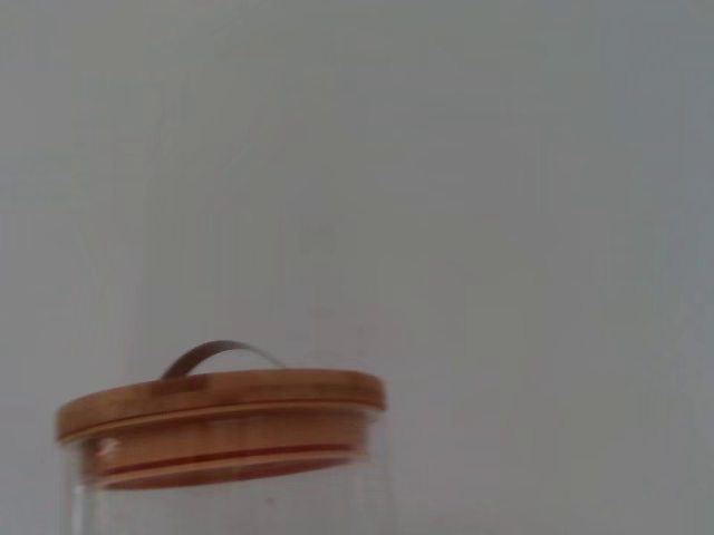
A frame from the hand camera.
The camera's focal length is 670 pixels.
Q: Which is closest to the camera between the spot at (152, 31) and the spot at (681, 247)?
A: The spot at (681, 247)
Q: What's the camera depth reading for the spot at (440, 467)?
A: Around 350 mm
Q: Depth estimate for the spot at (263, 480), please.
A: Around 345 mm
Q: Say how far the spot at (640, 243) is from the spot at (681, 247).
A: Around 19 mm
